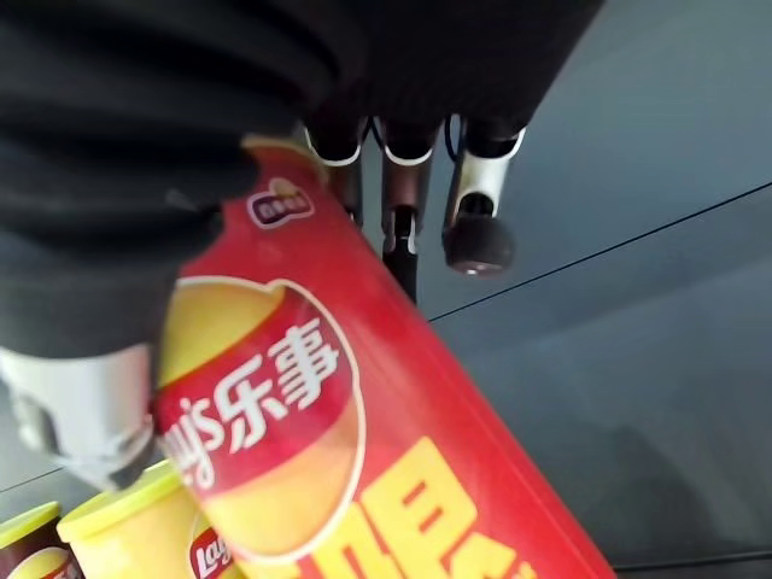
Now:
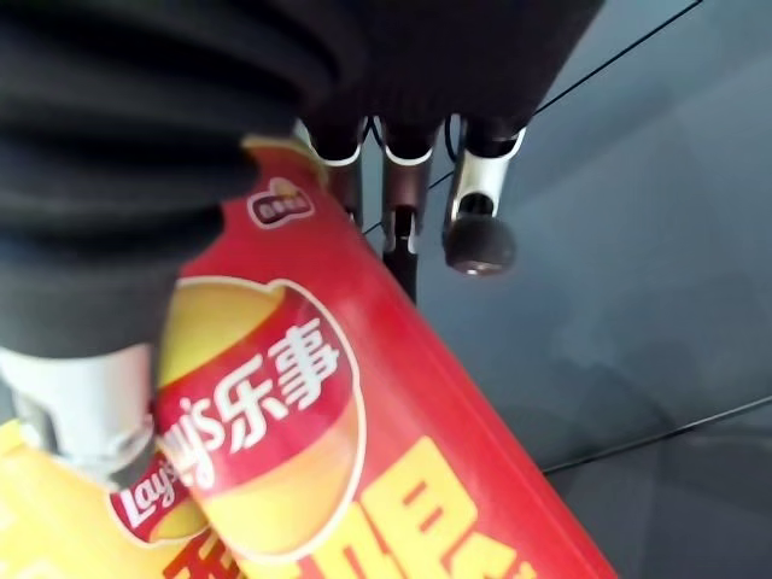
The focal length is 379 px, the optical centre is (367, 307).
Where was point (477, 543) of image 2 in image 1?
moved
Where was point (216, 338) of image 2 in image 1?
moved
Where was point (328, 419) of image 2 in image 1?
moved
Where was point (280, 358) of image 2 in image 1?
moved
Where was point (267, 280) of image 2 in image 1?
moved
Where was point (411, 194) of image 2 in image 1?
on the gripper
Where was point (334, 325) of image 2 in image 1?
moved
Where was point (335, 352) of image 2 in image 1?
moved
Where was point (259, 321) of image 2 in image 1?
moved
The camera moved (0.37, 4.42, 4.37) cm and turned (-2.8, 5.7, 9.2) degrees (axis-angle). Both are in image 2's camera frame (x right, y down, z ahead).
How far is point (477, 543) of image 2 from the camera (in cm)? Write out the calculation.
In image 1: it moved, so can't triangulate
Depth: about 7.2 cm
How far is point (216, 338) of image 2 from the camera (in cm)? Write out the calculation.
In image 1: it moved, so can't triangulate
Depth: about 7.0 cm
